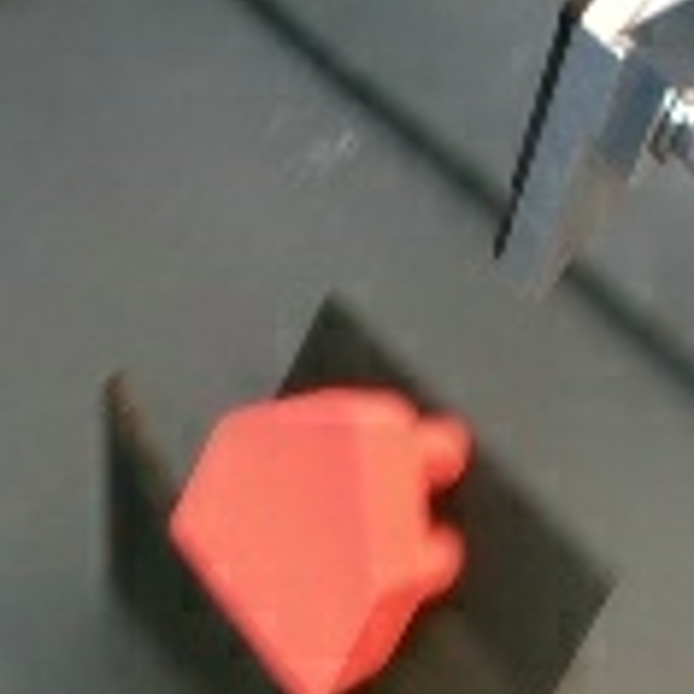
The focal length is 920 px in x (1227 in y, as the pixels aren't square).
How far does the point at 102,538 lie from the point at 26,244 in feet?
0.376

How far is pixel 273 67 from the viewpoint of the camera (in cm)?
47.2

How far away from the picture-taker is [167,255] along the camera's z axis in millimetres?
389

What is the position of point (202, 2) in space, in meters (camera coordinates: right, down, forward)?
(-0.079, -0.142, 0.491)

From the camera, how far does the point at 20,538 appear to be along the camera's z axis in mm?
309

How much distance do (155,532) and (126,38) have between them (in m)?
0.263

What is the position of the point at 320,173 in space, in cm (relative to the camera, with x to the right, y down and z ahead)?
(-1.3, -6.2, 43.3)

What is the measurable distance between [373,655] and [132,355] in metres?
0.159

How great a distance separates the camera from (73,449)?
33.0cm

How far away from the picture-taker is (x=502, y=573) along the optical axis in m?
0.311

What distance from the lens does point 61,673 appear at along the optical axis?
0.947ft

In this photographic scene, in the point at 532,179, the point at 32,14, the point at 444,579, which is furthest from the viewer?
the point at 32,14

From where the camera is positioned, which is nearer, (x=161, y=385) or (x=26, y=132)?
(x=161, y=385)

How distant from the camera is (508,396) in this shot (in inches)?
15.03

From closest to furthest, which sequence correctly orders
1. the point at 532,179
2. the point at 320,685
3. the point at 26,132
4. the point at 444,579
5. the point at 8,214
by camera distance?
the point at 532,179, the point at 320,685, the point at 444,579, the point at 8,214, the point at 26,132

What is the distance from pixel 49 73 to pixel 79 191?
6.9cm

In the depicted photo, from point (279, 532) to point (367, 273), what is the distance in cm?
18.5

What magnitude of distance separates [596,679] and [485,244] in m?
0.158

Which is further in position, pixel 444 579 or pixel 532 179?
pixel 444 579

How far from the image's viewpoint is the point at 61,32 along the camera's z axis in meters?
0.458

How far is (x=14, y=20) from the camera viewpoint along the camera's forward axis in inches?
17.97

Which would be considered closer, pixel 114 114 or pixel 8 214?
pixel 8 214

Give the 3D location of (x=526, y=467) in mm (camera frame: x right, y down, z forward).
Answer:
(67, 33, 364)
